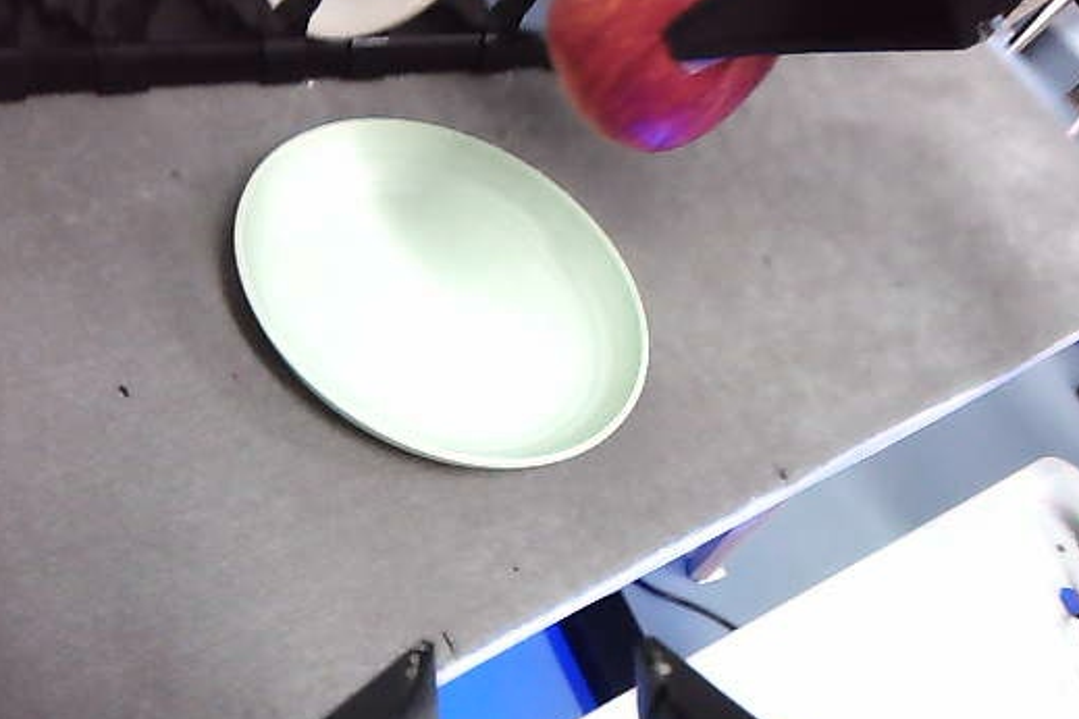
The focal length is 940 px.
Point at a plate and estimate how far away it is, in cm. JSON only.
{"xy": [427, 281], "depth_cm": 45.8}
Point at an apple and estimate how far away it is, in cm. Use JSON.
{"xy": [649, 100], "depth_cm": 33.0}
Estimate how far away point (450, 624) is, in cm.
37.9
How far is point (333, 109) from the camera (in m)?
0.496
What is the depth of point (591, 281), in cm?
49.3
